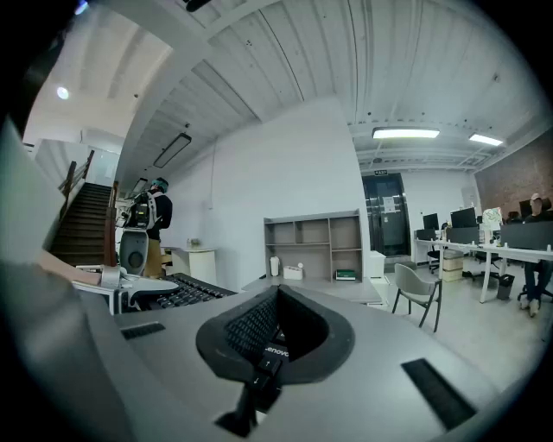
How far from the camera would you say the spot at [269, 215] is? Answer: Around 1.45 metres.
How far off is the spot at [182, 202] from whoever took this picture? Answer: Maybe 2.35 metres.
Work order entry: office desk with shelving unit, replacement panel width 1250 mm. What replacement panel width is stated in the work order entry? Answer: The stated replacement panel width is 1250 mm.
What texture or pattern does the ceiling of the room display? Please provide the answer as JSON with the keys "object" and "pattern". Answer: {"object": "ceiling", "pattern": "parallel ridges or lines"}
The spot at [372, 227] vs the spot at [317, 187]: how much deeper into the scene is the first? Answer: 1.60 metres more distance.
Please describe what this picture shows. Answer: The picture is a wide-angle view of an office with a staircase on the left, a shelved desk unit and a chair in the middle, and workstations with monitors on the right, with a dark gripper-like device in the foreground.
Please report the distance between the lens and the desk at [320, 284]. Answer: I'd estimate 0.99 metres.
